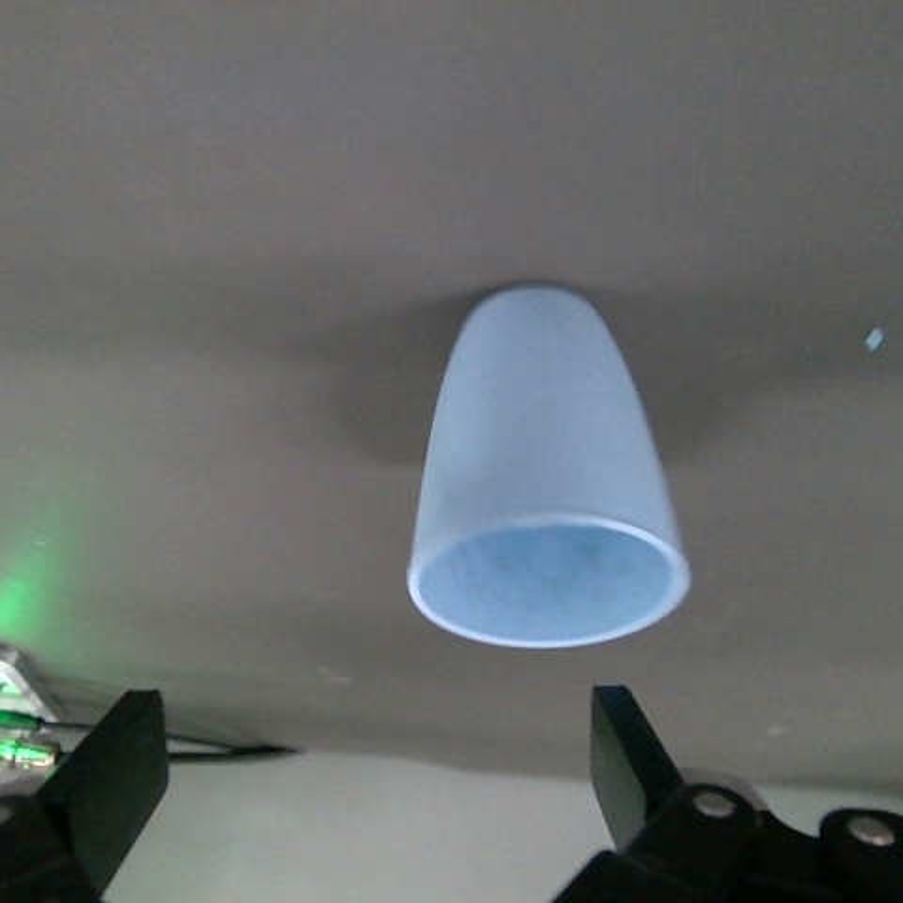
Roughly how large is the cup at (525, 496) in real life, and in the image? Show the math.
True size ≈ 11.7 cm
Edges: (474, 310), (567, 645)
Apparent size = sqrt((567 - 474)^2 + (645 - 310)^2) = 348 px
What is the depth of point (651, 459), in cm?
20.1
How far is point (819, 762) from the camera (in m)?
0.60
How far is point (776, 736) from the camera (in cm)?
55.5
